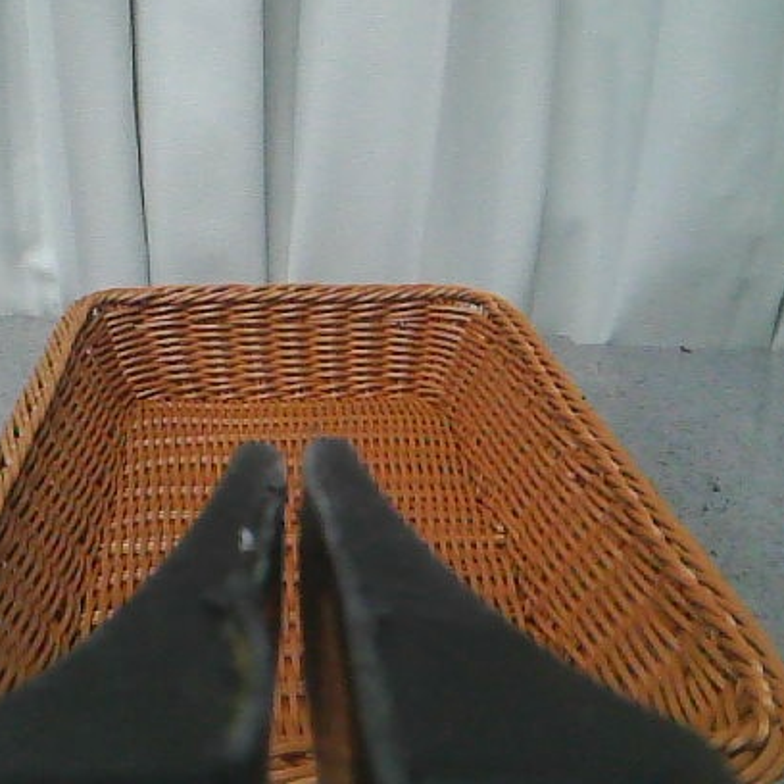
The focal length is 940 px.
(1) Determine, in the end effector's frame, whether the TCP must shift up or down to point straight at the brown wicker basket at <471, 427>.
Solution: Move the gripper down.
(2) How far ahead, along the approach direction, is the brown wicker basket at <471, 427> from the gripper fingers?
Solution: Still 0.32 m.
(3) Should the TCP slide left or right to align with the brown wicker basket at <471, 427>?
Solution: Looks like right.
